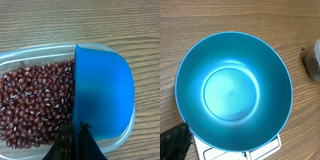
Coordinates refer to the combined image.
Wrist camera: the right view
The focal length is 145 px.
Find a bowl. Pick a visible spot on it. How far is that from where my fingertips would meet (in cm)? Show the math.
Where the fingertips would meet: at (260, 131), depth ≈ 9.5 cm
Bowl: at (232, 90), depth ≈ 25.7 cm
Forward = object depth - fingertip depth = 25.7 - 9.5 = 16.2 cm
Right of the fingertips ≈ -5.1 cm
Down from the fingertips ≈ -1.5 cm
Distance = sqrt(forward^2 + right^2 + down^2) = sqrt(16.2^2 + (-5.1)^2 + (-1.5)^2) = 17.0 cm
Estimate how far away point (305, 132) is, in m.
0.356
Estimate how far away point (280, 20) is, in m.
0.416
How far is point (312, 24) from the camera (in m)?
0.481
